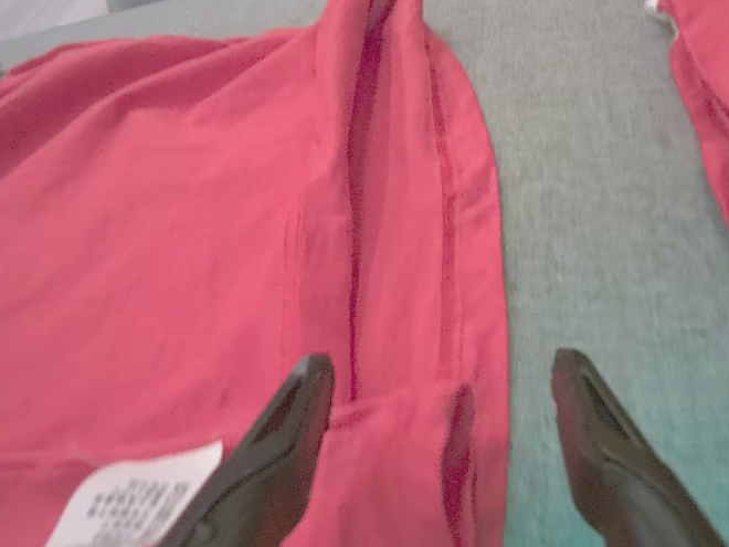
The range from the camera to the spot at pixel 374,216 is 0.157 m.
Looking through the camera, the spot at pixel 135,137 is about 0.209 m away.
The spot at pixel 374,216 and the spot at pixel 635,485 sit about 0.105 m from each other.
From the camera's viewpoint, the closer of the spot at pixel 500,249 and the spot at pixel 106,255 is the spot at pixel 500,249.
Relative to the camera, the spot at pixel 626,154 sits at a depth of 0.148 m.
The distance between the lens and the spot at pixel 635,485 is 0.069 m.
